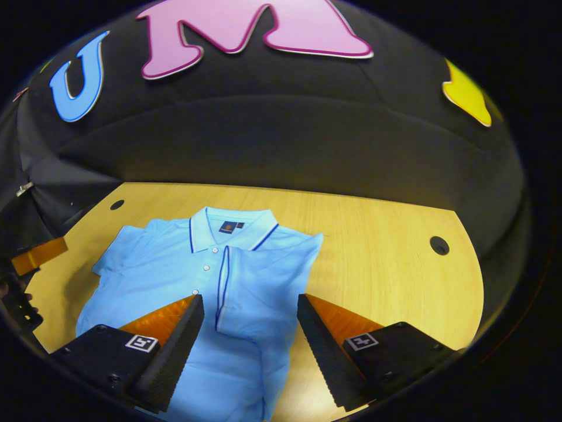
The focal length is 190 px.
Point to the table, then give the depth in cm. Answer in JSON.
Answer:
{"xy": [388, 264], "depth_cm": 25.4}

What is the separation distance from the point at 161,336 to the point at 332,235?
295mm

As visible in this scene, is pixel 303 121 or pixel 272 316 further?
pixel 303 121

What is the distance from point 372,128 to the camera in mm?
251

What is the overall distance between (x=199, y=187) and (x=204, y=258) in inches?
9.83

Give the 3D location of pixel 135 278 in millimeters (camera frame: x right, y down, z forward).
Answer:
(-239, 130, 225)

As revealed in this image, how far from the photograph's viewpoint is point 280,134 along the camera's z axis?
0.296m

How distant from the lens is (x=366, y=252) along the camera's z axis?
10.86 inches

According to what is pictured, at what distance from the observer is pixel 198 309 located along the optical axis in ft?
0.368

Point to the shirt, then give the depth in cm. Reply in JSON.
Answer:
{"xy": [154, 264], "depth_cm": 25.7}

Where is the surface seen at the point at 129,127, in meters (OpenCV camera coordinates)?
(-0.322, -0.218, 0.272)

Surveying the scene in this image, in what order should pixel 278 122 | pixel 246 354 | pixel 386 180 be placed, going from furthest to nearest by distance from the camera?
pixel 386 180 → pixel 278 122 → pixel 246 354

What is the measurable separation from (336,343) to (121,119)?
20.21 inches

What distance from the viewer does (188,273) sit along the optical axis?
25.2 centimetres

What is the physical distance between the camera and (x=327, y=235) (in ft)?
1.049

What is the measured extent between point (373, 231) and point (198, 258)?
31.0 centimetres

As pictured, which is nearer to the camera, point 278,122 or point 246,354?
point 246,354

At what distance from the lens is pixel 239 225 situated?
0.350 meters

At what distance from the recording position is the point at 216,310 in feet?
0.670
